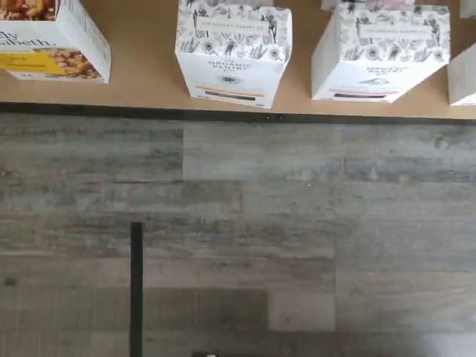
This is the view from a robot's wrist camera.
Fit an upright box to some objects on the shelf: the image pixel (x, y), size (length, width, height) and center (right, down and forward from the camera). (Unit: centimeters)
1. white patterned food box: [378, 53], [12.3, 6.6, 18.6], [16.5, -14.6, 57.6] cm

